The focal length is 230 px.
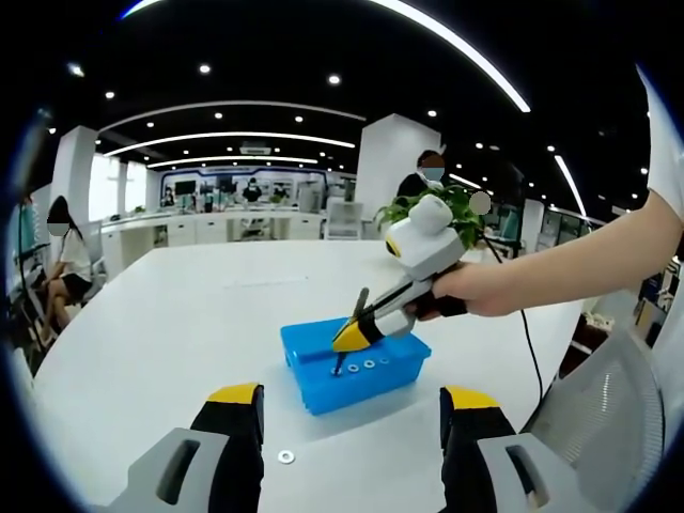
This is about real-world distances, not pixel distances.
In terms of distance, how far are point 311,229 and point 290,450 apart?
110.63 inches

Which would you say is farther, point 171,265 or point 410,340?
point 171,265

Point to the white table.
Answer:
(160, 342)

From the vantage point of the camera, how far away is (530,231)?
4.253 meters

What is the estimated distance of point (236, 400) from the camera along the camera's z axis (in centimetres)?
8.0

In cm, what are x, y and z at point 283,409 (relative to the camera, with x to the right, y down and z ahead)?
(-8.0, 14.9, 21.5)

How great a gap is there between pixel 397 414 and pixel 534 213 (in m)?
6.084

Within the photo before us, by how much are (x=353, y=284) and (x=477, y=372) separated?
398 mm

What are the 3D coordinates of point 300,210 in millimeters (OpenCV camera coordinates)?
(-847, -1081, 3362)

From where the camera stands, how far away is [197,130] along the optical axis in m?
3.060

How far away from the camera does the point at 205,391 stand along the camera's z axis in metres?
0.209

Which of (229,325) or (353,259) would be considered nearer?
(229,325)

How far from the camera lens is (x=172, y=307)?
367 mm

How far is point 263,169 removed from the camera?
4490 millimetres

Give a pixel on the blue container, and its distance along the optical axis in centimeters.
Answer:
(321, 392), 20.3 centimeters

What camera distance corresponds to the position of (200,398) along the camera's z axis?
196 mm

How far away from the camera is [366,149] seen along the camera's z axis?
349.5 centimetres

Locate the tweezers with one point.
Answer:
[360,302]

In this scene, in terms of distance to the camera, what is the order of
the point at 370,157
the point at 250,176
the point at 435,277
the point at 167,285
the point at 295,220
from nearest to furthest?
the point at 435,277 → the point at 167,285 → the point at 295,220 → the point at 370,157 → the point at 250,176

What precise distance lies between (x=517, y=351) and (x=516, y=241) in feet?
5.413
